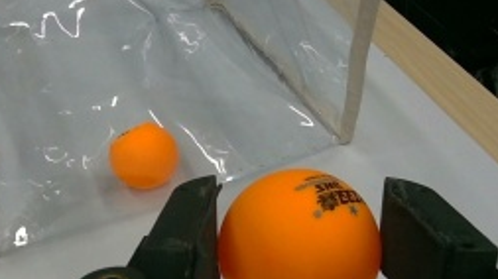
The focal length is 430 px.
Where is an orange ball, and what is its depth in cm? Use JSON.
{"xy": [298, 230], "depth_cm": 7.8}
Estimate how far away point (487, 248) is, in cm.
6.9
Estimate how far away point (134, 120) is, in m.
0.299
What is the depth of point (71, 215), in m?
0.249
